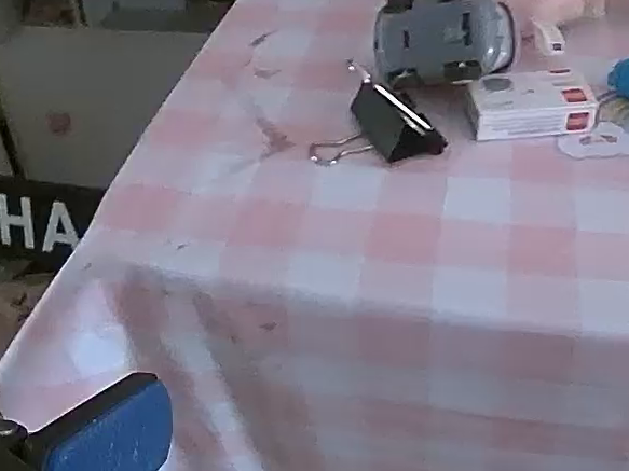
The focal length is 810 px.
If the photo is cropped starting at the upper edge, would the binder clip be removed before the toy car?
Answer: no
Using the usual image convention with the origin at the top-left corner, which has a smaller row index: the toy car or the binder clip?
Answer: the toy car
